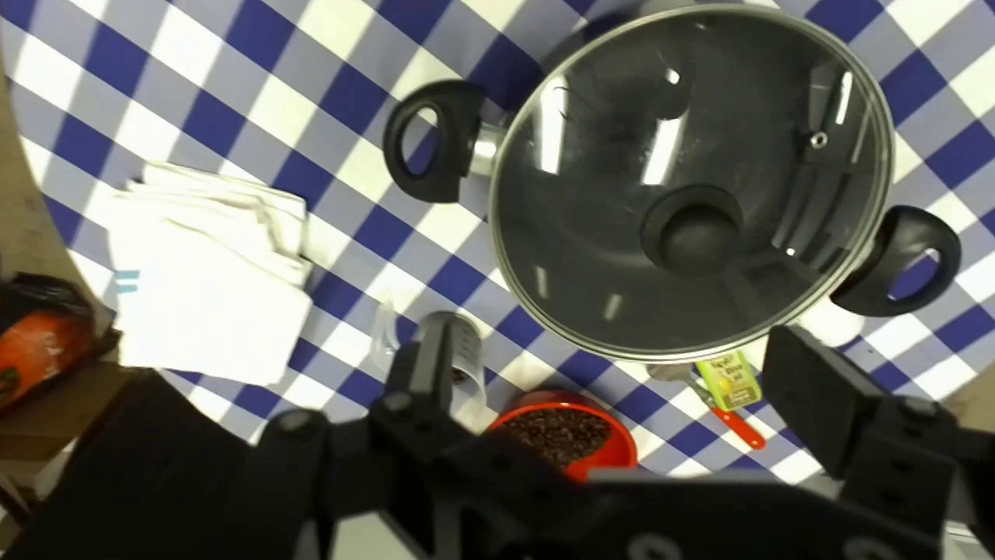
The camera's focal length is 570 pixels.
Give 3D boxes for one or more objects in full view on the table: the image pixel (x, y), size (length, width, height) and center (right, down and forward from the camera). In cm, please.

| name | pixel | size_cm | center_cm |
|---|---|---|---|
| folded white cloth | [211, 275] | [19.0, 17.1, 4.7] | [-25.4, 0.3, 51.7] |

